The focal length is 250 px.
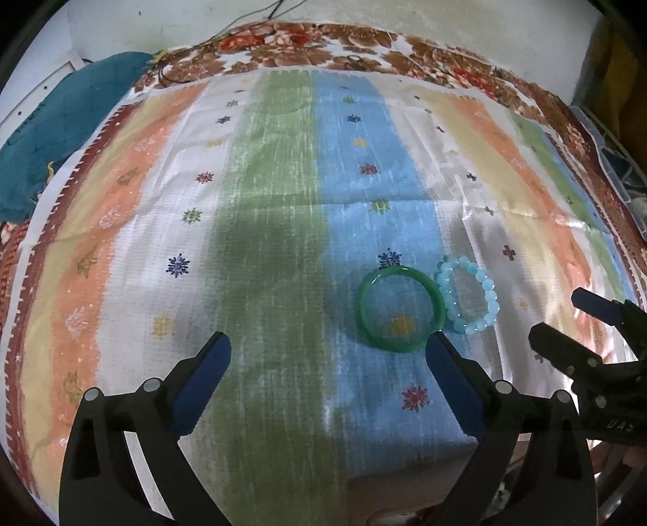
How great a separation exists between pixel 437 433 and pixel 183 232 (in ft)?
0.915

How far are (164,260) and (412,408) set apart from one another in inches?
9.42

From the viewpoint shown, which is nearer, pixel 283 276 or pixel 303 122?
pixel 283 276

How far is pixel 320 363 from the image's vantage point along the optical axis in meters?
0.167

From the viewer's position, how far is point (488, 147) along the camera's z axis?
1.074ft

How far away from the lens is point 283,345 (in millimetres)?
170

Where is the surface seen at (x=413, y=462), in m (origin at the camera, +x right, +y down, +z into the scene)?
(0.063, 0.144, 0.133)

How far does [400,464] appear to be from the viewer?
0.133m

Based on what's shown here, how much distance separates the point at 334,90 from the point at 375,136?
159 mm

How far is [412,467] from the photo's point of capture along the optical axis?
0.430ft

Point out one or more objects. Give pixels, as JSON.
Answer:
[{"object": "green bangle", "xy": [398, 308]}]

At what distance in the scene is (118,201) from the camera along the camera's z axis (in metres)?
0.219

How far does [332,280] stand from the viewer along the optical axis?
0.655 feet

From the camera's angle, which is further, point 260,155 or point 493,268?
point 260,155

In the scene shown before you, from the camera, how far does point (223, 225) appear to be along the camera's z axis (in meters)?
0.215

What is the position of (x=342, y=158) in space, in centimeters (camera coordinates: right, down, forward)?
(1.7, -12.6, 26.8)

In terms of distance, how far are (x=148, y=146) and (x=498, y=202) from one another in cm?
49.5

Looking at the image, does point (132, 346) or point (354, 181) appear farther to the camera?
point (354, 181)
